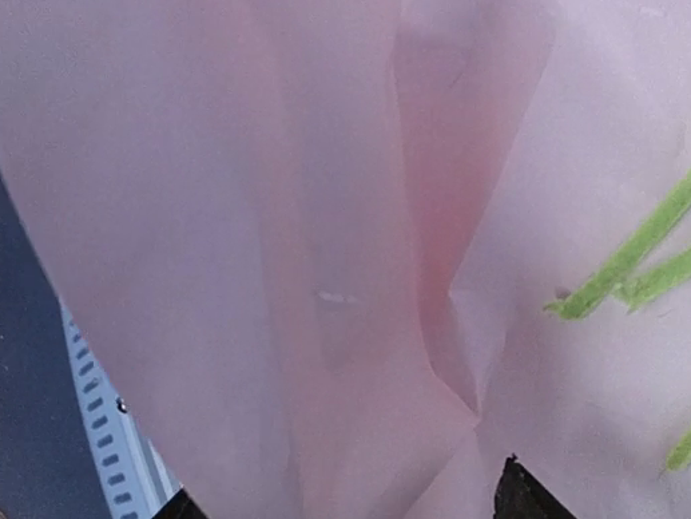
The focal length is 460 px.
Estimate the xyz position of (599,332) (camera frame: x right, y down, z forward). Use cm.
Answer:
(7.6, 2.2, 12.3)

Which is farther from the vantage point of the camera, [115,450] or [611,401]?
[115,450]

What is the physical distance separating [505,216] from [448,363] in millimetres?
51

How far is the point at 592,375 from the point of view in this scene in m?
0.121

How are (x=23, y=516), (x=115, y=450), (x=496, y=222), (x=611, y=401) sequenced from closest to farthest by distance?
(x=611, y=401), (x=496, y=222), (x=115, y=450), (x=23, y=516)

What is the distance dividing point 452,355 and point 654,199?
82 mm

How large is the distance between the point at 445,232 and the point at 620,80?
8.2cm

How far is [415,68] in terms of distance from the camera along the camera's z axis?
167 mm

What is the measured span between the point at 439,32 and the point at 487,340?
0.118 m

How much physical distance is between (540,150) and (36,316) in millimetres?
314

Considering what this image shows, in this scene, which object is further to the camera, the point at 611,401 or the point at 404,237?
the point at 404,237

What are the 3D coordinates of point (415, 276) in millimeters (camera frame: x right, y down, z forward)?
(23, 6, 153)

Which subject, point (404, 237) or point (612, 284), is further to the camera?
point (404, 237)

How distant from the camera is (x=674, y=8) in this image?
122 mm

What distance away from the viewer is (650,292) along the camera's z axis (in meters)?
0.117

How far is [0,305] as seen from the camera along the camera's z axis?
303 mm

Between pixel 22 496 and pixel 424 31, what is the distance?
1.305 feet

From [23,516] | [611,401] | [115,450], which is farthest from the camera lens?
[23,516]

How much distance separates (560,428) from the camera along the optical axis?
4.83 inches

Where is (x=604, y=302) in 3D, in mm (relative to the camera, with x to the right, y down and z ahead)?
(78, 13, 123)

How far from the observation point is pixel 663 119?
0.122 meters

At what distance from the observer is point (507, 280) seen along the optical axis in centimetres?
13.9

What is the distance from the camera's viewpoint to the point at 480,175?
5.83 inches
